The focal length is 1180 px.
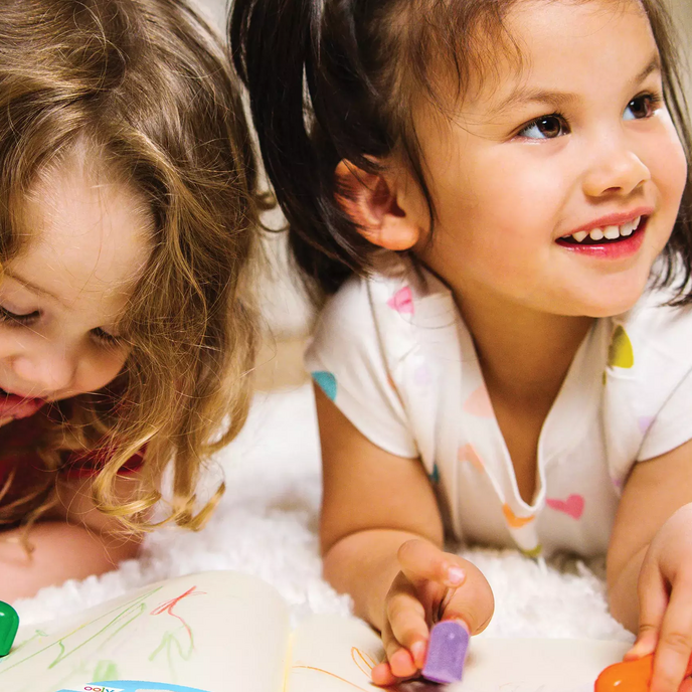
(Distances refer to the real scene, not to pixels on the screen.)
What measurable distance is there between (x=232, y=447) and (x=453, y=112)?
47cm

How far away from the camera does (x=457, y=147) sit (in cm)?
68

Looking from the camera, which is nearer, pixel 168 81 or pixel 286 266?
pixel 168 81

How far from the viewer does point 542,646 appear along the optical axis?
606mm

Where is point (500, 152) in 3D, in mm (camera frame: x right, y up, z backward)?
(85, 107, -662)

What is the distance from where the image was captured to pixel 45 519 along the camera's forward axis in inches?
31.7

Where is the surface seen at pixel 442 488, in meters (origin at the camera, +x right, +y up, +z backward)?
(0.06, -0.10, -0.80)

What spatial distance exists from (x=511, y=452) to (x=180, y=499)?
221 mm

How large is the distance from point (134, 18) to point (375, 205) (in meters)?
0.18

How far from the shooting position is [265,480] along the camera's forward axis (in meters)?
1.00

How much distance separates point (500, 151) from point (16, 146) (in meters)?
0.26

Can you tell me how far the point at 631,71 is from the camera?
663 millimetres

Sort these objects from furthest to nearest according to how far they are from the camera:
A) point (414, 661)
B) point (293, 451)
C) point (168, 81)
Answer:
point (293, 451) > point (168, 81) > point (414, 661)

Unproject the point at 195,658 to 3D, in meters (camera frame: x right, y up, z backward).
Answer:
(-0.07, -0.14, -0.52)

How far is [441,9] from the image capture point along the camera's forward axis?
68cm

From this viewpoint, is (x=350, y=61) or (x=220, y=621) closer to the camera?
(x=220, y=621)

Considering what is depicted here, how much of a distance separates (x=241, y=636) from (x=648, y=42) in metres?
0.40

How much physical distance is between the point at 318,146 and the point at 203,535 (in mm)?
276

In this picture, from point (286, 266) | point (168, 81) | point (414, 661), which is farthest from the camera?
point (286, 266)

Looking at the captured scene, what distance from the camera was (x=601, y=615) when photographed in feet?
2.20

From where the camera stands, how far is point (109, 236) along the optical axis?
2.04ft

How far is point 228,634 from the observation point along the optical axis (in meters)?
0.55
